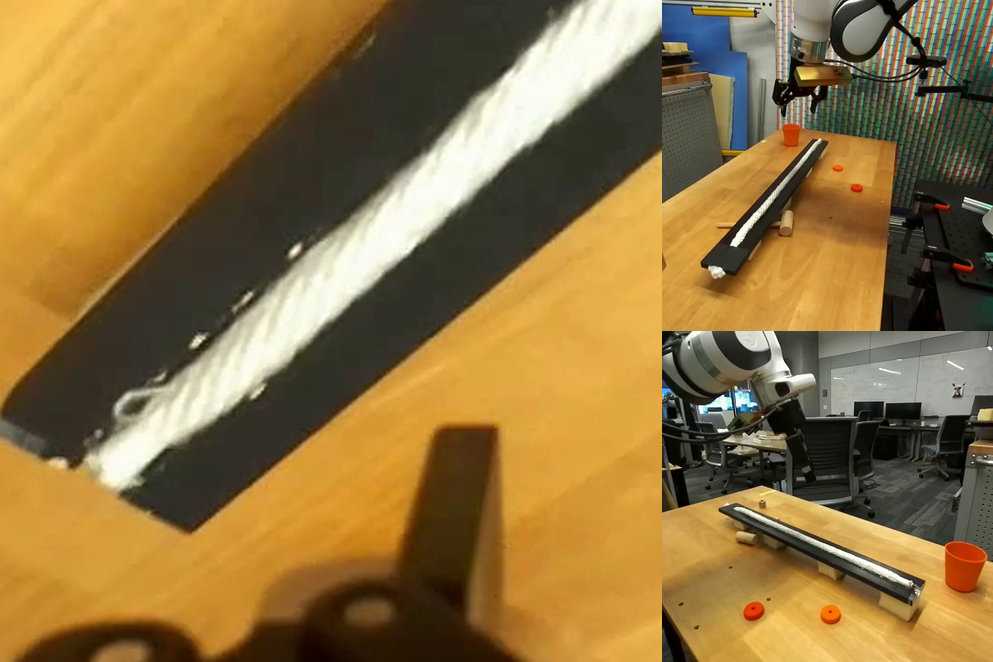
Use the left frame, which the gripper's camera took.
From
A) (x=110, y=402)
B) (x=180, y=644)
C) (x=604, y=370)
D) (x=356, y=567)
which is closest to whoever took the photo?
(x=180, y=644)

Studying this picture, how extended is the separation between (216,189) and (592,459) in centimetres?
18.6

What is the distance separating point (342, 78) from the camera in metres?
0.32

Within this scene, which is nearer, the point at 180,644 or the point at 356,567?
the point at 180,644

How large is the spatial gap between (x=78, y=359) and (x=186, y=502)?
60mm

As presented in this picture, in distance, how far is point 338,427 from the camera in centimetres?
48.6

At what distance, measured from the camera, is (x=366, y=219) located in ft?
1.13

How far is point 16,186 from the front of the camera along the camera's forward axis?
1.447ft

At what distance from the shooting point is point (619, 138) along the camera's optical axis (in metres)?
0.32

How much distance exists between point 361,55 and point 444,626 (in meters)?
0.22

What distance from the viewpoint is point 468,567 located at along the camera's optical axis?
0.13m

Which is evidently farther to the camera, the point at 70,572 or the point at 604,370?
the point at 70,572

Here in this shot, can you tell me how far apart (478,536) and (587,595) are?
0.41 metres

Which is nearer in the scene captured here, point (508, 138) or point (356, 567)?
point (508, 138)

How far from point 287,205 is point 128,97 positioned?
86 millimetres

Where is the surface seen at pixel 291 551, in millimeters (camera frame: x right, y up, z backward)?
(-13, -83, -536)

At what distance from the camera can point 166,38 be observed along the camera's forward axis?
397 mm

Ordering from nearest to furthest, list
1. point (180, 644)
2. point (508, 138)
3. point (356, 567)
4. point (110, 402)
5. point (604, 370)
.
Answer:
point (180, 644)
point (508, 138)
point (110, 402)
point (604, 370)
point (356, 567)

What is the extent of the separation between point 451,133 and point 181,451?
0.456 ft

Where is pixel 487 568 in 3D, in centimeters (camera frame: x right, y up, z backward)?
(1.5, -2.3, -13.6)

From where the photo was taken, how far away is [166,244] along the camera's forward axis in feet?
1.20

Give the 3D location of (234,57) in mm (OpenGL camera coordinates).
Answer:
(-25, 76, -396)

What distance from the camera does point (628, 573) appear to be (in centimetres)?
51.4
